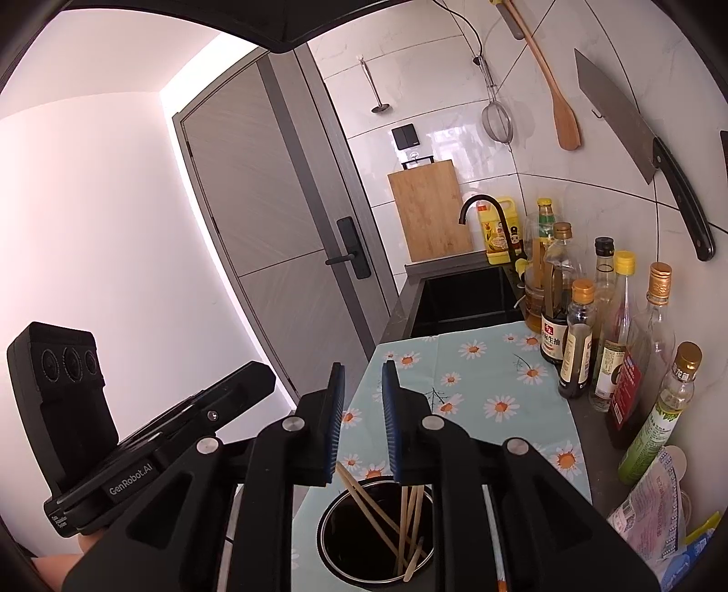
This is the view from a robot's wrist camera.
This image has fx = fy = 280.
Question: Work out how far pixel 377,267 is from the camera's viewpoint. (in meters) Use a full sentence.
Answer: Pixel 377,267 appears at a camera distance of 1.21 m.

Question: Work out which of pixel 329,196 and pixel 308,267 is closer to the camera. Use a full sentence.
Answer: Of pixel 329,196 and pixel 308,267, the one in front from the camera's view is pixel 329,196.

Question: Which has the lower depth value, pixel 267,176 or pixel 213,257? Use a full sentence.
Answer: From the camera's viewpoint, the closer of pixel 267,176 and pixel 213,257 is pixel 267,176.

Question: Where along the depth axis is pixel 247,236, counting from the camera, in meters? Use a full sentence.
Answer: Pixel 247,236 has a depth from the camera of 1.35 m.

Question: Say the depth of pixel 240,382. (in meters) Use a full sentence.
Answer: Seen from the camera, pixel 240,382 lies at a depth of 0.13 m.

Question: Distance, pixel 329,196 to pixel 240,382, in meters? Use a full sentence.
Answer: As the crow flies, pixel 329,196 to pixel 240,382 is 1.12 m.

